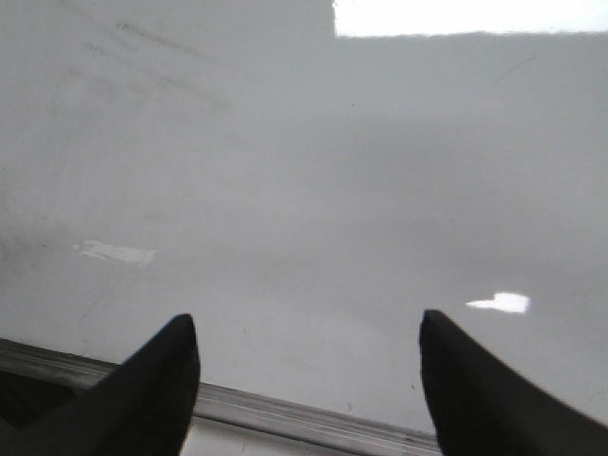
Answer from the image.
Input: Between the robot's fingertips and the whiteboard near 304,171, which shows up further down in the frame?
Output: The robot's fingertips.
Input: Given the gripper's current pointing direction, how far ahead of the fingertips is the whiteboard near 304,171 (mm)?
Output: Approximately 173 mm.
